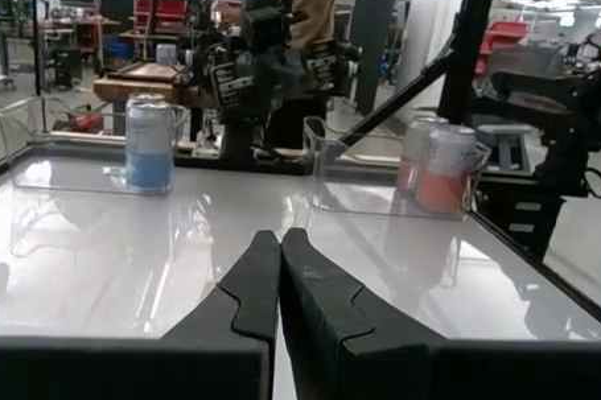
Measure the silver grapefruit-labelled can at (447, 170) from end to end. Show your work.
Real size ≈ 13.1 cm
Edges: (437, 212), (458, 126)
Size in pixels = √((458 - 437)² + (212 - 126)²) = 89 px
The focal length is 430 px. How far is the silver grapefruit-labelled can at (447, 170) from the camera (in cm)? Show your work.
Depth = focal length · real size / size in pixels = 430 · 13.1 / 89 = 63.3 cm
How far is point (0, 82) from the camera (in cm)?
431.0
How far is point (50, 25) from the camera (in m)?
4.275
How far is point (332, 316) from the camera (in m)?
0.064
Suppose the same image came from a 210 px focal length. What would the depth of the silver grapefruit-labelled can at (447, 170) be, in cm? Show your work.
Depth = focal length · real size / size in pixels = 210 · 13.1 / 89 = 30.9 cm
